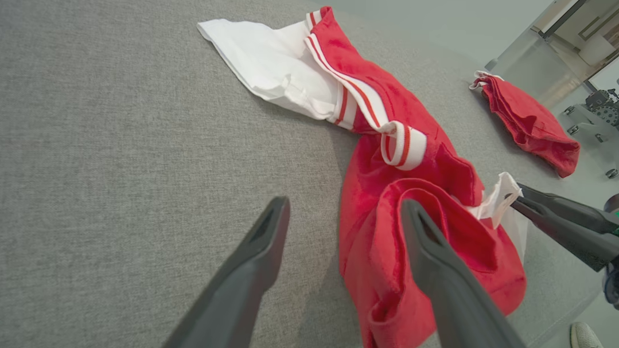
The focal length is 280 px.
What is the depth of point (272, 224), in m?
0.087
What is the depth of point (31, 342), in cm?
10.3
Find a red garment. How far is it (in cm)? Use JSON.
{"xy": [541, 139], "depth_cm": 35.9}
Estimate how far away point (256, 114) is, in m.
0.201
